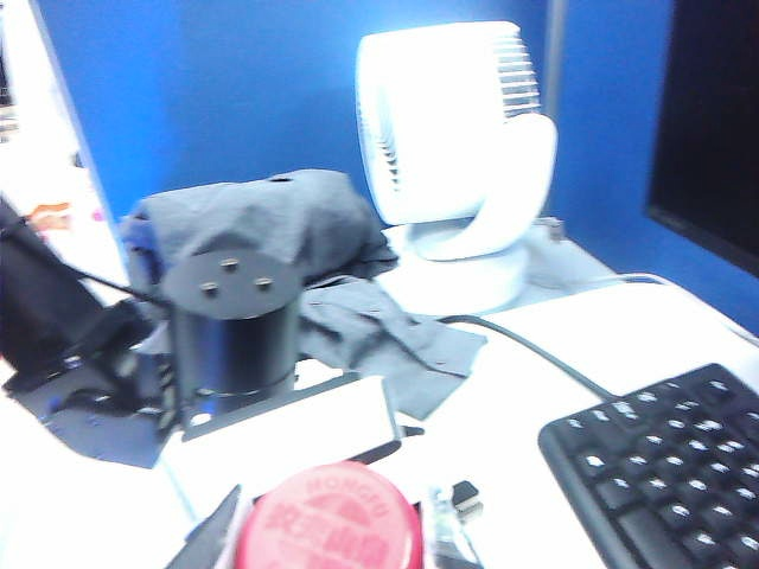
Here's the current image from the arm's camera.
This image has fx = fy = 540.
1. Which direction word would mislead someone about where the red cap at (336,516) is relative to the white fan, right or left?
Right.
2. Scanning the image right to left, which of the red cap at (336,516) or the white fan would the arm reach last?
The red cap.
3. Would a camera move just long enough to touch the red cap at (336,516) be too short to touch the white fan?
Yes.
4. If an ultrasonic sensor beside the lens pinged both, which echo would return first: the white fan or the red cap at (336,516)?
The red cap.
5. If the image is read out row by row starting from the top, is the red cap at (336,516) reached after the white fan?
Yes.
6. Which of the red cap at (336,516) or the white fan leaves more empty space between itself and the top of the image?
The red cap.
